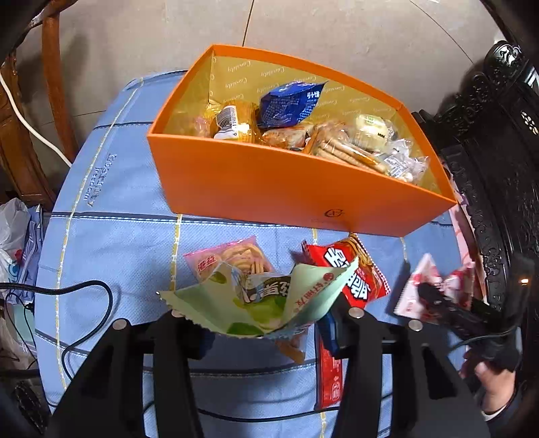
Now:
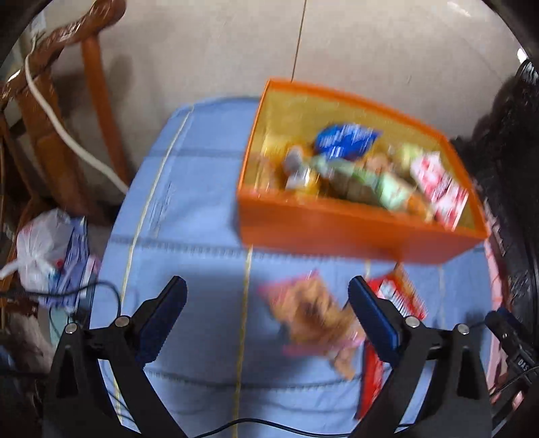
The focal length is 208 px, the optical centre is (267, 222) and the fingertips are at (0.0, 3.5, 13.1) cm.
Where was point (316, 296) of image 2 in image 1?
[250, 263]
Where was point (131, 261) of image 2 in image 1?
[67, 236]
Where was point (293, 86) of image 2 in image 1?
[237, 50]
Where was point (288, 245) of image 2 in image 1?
[222, 210]
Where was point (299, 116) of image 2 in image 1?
[244, 81]
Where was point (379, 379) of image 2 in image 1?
[337, 365]
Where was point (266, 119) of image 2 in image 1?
[207, 83]
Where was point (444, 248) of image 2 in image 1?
[404, 215]
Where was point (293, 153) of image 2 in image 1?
[226, 108]
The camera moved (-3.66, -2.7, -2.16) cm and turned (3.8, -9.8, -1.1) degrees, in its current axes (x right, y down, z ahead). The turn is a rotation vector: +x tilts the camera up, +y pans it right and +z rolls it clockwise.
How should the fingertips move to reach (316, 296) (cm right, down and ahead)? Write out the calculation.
In image 1: (250, 263)
Lens distortion: too large to triangulate
Depth by eye ≈ 19.6 cm
Right of the camera ≈ 5.0 cm
Down from the camera ≈ 7.5 cm
From the fingertips = (right, down, depth) - fingertips = (5.0, 7.5, 19.6) - (0.0, 3.5, 13.1) = (5.0, 4.0, 6.5) cm
Between the fingers? no
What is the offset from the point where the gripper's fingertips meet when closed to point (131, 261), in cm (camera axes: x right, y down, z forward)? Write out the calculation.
In image 1: (67, 236)
Lens distortion: too large to triangulate
Depth by eye ≈ 22.4 cm
Right of the camera ≈ -17.7 cm
Down from the camera ≈ 5.0 cm
From the fingertips = (right, down, depth) - fingertips = (-17.7, 5.0, 22.4) - (0.0, 3.5, 13.1) = (-17.7, 1.5, 9.3) cm
Between the fingers? no
